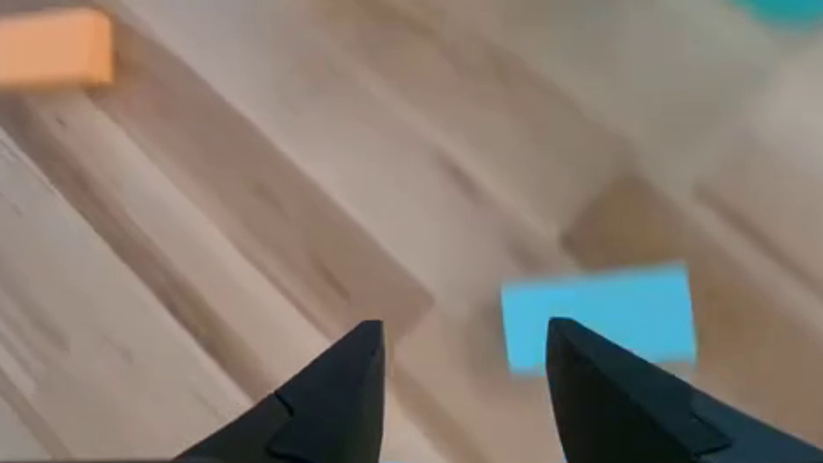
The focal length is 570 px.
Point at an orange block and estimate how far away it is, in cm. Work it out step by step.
Pixel: (46, 48)
Endpoints: (44, 11), (47, 87)
Size in the image = sqrt((47 - 44)^2 + (87 - 11)^2) = 76 px
Physical size ≈ 3.4 cm
Depth = focal length * physical size / size in the image = 570 * 3.4 / 76 = 25.5 cm
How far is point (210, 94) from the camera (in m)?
0.250
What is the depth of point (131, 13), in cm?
26.2
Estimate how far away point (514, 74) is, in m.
0.216
